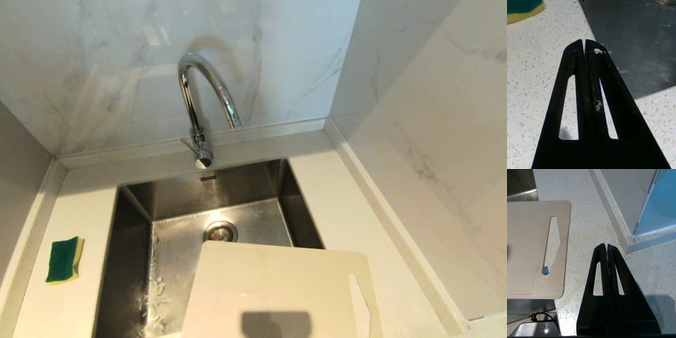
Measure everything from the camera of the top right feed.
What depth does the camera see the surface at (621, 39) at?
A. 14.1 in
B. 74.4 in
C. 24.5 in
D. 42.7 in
C
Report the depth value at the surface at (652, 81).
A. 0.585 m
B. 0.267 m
A
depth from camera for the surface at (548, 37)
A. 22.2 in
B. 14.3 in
B
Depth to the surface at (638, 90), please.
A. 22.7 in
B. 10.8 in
A
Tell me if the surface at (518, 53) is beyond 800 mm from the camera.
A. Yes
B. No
B
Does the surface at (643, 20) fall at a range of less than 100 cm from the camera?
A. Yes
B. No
A
